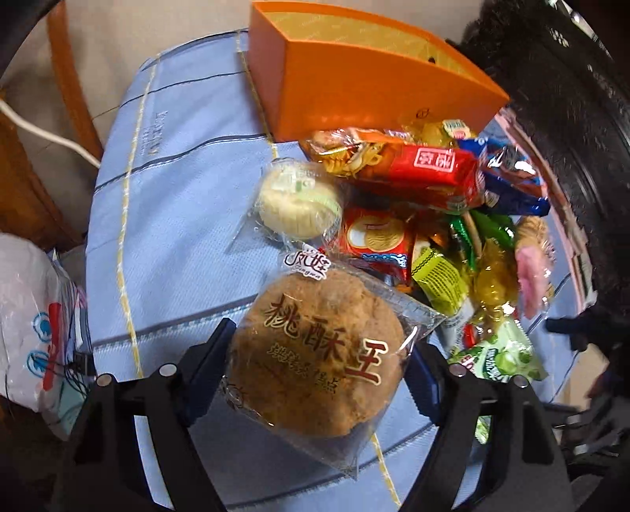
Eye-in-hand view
Operator: whats closer to the camera the pale round pastry or the blue tabletop cloth
Robot: the pale round pastry
Operator: Can you tell how far the wrapped walnut cookie is from the camera, in cm? Round it. Don't use digits.
Robot: nine centimetres
Operator: How wide does the pale round pastry measure, in cm? Round it. Don't use digits.
Robot: six centimetres
